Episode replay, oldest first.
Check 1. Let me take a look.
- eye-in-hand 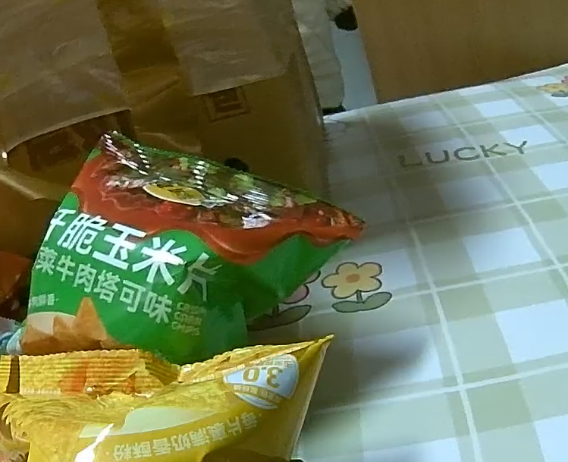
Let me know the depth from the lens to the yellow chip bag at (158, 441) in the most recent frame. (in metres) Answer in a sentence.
It's about 0.110 m away.

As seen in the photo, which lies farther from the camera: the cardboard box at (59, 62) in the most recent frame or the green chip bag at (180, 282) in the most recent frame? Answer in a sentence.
The cardboard box is further.

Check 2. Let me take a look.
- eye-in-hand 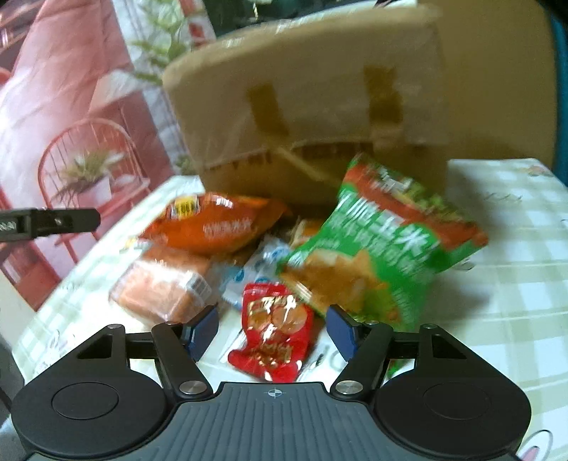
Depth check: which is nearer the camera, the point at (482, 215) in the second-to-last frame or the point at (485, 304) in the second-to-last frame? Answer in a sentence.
The point at (485, 304) in the second-to-last frame sits closer.

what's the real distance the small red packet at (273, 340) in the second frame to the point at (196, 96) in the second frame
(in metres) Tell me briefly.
Best guess: 0.261 m.

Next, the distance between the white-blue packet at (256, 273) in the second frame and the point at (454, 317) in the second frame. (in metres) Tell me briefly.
About 0.180 m apart.

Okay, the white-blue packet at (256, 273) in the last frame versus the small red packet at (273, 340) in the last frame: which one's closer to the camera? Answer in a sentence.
Pretty sure it's the small red packet.

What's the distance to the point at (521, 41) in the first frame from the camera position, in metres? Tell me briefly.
0.576 m, roughly.

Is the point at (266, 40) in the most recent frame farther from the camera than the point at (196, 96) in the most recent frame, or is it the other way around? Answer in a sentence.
The point at (196, 96) in the most recent frame is further.

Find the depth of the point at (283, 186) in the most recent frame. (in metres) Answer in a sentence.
I'd estimate 0.297 m.

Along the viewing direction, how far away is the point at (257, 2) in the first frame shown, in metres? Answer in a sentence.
I'd estimate 0.248 m.

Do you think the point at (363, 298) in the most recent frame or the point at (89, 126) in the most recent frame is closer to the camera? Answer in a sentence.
The point at (363, 298) in the most recent frame is the nearer one.

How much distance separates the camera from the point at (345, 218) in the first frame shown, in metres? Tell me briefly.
Approximately 0.217 m.

